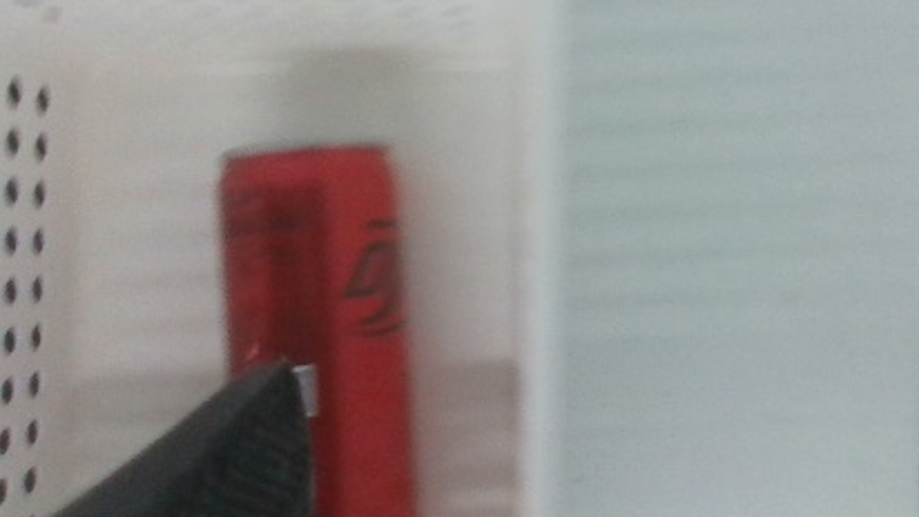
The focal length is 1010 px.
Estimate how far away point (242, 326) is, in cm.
28.7
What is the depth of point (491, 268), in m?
0.352
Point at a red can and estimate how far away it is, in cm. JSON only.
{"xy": [315, 335], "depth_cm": 28.2}
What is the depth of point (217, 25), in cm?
31.2
